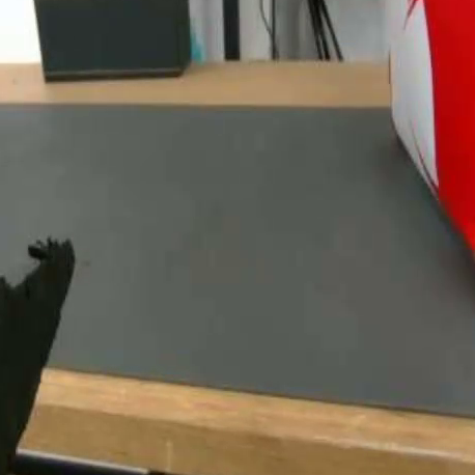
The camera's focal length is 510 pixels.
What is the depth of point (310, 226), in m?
0.320
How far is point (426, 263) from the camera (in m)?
0.279
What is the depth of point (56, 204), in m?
0.367
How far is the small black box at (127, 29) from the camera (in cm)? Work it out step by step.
True span ≈ 21.1 cm
Endpoints: (39, 34), (189, 27)
Apparent span = √((189 − 39)² + (34 − 27)²) = 150 px
Depth = focal length × true span ÷ apparent span = 510 × 21.1 ÷ 150 = 71.7 cm
